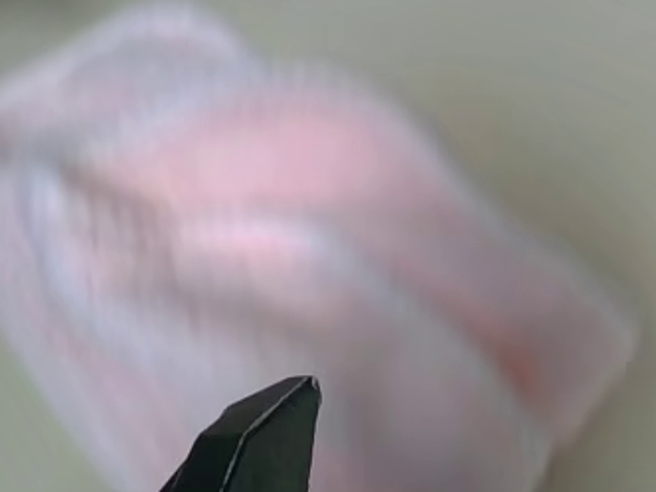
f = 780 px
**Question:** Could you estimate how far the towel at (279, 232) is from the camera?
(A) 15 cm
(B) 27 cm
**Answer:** B

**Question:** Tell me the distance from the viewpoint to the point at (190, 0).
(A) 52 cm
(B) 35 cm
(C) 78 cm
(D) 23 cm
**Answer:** B

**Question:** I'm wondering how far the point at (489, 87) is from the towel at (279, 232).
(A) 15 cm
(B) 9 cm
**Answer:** B

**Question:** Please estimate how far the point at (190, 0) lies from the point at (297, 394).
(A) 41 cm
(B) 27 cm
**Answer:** B

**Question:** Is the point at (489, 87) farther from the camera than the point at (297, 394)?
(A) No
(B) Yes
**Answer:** B

